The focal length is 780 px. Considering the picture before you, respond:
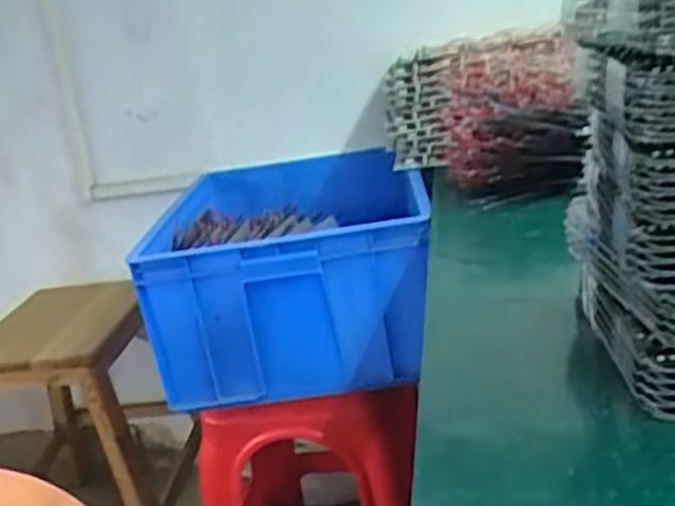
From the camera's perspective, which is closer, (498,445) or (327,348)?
(498,445)

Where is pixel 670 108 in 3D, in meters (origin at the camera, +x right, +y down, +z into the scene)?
(0.196, -0.085, 0.456)

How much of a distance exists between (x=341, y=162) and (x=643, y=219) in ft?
2.948

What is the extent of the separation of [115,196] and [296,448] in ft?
2.013

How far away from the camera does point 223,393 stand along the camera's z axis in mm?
1077

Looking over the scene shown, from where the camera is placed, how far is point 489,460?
48.0cm

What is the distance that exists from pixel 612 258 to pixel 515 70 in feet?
2.659

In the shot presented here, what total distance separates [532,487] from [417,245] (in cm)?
56.7

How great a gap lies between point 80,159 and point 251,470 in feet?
2.339

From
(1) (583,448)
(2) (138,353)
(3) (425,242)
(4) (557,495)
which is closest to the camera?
(4) (557,495)

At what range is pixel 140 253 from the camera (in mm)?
996

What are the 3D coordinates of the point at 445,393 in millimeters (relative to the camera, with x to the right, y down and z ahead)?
(77, 100, 553)

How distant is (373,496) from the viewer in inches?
46.00

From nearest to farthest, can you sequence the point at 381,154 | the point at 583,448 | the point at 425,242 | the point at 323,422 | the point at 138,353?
the point at 583,448, the point at 425,242, the point at 323,422, the point at 381,154, the point at 138,353

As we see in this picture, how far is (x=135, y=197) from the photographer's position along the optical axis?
4.966 ft

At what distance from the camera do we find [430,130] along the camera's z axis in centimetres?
125.6

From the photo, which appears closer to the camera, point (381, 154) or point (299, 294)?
point (299, 294)

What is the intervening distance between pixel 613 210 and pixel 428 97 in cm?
74.9

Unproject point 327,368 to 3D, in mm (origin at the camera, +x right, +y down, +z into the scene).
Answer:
(-13, 158, 1068)

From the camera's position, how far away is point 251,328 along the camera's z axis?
3.427 feet

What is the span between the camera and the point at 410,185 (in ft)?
4.018

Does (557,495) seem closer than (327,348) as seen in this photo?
Yes

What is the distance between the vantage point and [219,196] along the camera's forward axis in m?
1.440
